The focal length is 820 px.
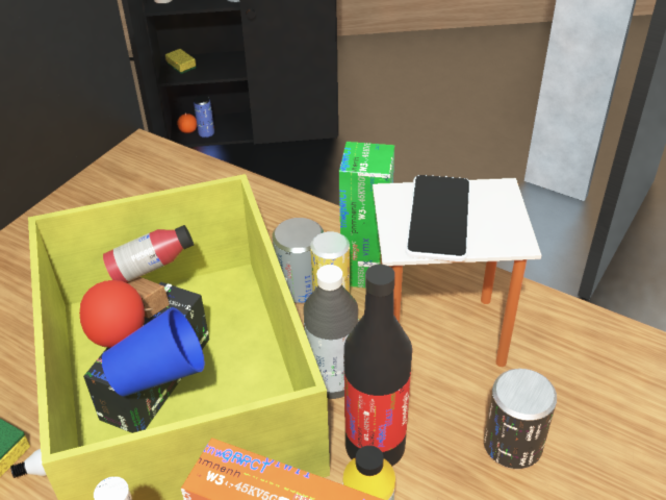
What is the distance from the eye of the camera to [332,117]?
2657mm

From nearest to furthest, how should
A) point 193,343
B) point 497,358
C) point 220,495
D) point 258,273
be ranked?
point 220,495, point 193,343, point 497,358, point 258,273

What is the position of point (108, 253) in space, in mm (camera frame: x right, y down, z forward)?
(-292, 5, 1070)

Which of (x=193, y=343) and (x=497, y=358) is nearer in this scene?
(x=193, y=343)

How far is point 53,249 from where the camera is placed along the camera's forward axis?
3.755 feet

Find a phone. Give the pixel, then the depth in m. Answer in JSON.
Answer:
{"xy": [439, 219], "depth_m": 1.007}

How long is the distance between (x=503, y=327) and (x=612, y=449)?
200 millimetres

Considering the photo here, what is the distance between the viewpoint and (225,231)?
121.6 centimetres

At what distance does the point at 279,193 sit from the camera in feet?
4.613

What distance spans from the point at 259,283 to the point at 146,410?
10.45 inches

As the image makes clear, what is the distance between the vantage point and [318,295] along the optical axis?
0.990 metres

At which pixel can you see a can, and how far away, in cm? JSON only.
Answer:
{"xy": [296, 254], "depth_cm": 114.4}

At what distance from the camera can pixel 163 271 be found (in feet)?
4.040

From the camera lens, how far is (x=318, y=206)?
137.8 centimetres

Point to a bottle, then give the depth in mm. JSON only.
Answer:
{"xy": [370, 473], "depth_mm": 870}

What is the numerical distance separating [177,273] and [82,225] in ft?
0.557

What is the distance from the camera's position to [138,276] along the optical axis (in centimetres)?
107.9

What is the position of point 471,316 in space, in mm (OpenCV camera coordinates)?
(201, 96, 1192)

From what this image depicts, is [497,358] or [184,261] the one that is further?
[184,261]
